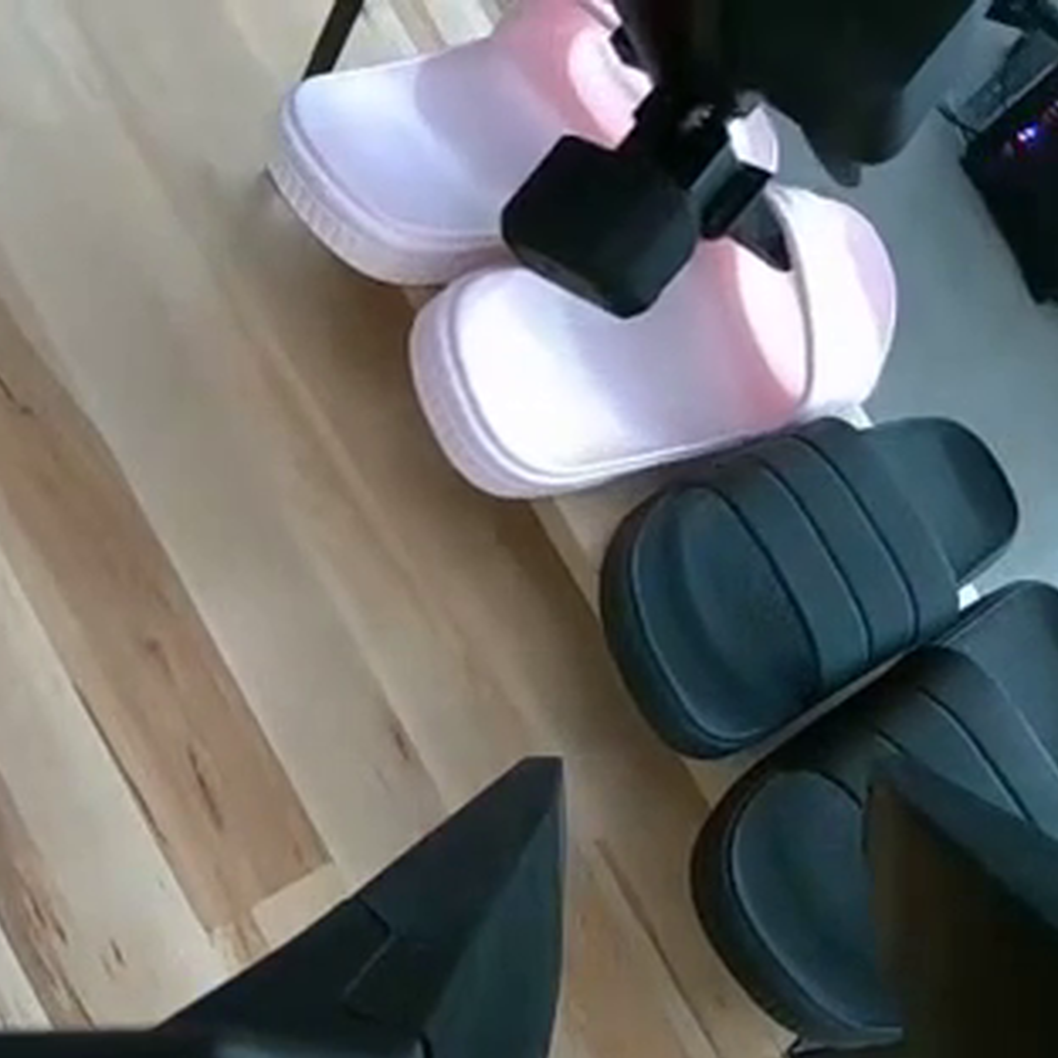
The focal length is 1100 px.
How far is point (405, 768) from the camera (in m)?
0.370
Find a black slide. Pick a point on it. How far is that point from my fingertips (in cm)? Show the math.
Where the fingertips would meet: at (732, 799), depth ≈ 10.9 cm
Black slide: at (788, 564), depth ≈ 36.9 cm
Forward = object depth - fingertip depth = 36.9 - 10.9 = 26.0 cm
Right of the fingertips ≈ 4.4 cm
Down from the fingertips ≈ -3.5 cm
Total distance = √(forward² + right² + down²) = √(26.0² + 4.4² + (-3.5)²) = 26.6 cm
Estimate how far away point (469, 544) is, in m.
0.422
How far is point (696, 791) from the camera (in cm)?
43.4
